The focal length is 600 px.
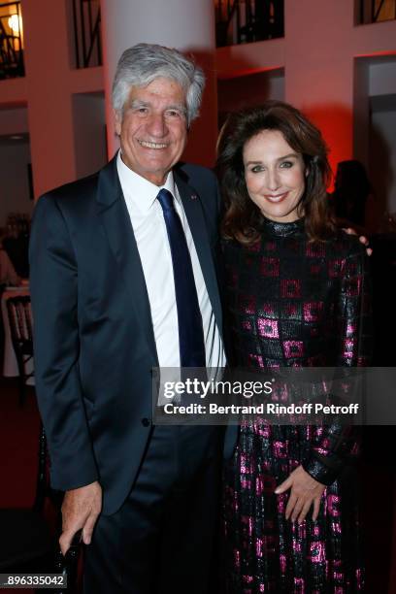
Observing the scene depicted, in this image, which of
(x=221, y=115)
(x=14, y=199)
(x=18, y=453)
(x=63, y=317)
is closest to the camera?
(x=63, y=317)

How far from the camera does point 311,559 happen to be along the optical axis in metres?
1.74

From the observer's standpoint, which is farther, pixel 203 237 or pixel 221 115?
pixel 221 115

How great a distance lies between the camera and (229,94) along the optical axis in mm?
7816

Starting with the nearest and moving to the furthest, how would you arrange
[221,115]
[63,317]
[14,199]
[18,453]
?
1. [63,317]
2. [18,453]
3. [221,115]
4. [14,199]

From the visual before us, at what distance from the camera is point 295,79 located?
6.07 metres

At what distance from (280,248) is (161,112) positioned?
0.52 meters

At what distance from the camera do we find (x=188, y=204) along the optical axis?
73.1 inches

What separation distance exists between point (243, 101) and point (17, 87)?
2.97 meters

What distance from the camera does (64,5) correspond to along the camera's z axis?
7.34 meters

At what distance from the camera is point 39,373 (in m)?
1.60

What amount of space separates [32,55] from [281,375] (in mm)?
7147

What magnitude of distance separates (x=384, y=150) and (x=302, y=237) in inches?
320

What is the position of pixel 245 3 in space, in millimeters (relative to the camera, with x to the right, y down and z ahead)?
(628, -3917, 8008)

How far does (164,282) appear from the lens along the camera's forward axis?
169 centimetres

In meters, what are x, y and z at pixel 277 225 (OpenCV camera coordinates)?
(0.24, -0.21, 1.79)

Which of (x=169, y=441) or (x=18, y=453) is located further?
(x=18, y=453)

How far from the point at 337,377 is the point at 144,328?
1.88 feet

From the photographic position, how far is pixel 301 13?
5969 mm

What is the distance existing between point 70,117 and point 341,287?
656 centimetres

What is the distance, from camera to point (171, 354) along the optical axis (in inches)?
66.8

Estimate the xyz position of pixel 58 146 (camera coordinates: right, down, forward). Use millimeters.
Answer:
(-1777, -1925, 7656)

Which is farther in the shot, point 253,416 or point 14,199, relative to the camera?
point 14,199
